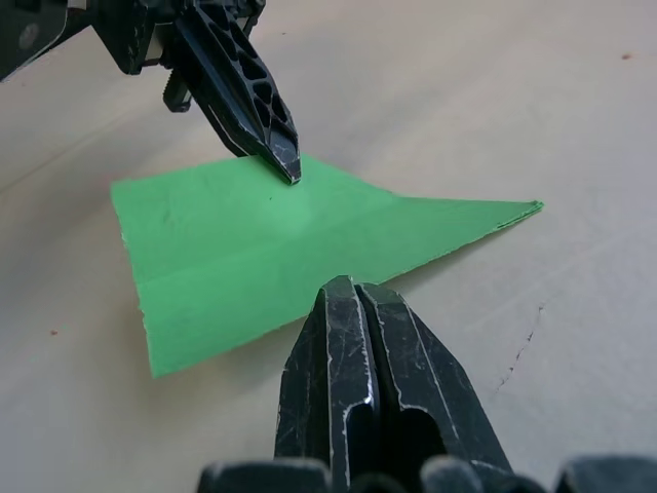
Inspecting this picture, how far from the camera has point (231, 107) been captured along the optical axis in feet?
0.519

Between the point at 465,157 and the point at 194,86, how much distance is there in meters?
0.118

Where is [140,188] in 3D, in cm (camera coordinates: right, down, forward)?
(-7.2, -2.1, 15.3)

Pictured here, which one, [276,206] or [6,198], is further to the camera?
[6,198]

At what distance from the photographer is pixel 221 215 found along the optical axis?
0.156 meters

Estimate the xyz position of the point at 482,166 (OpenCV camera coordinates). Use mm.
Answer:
(63, -32, 165)

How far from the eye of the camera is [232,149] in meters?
0.178

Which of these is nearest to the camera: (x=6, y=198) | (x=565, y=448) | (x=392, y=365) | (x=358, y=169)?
(x=392, y=365)

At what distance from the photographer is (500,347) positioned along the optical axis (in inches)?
4.76

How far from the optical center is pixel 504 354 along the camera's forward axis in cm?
11.9

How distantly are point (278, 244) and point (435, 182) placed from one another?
70 mm

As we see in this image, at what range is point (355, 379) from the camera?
6.1cm

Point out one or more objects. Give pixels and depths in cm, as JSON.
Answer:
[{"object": "paper", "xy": [236, 247], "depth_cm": 14.9}]

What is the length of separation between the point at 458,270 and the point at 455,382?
0.081 metres

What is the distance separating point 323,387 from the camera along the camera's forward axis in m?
0.060

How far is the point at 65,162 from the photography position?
272 millimetres

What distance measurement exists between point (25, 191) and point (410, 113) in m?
0.252

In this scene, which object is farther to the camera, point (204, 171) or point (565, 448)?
point (204, 171)
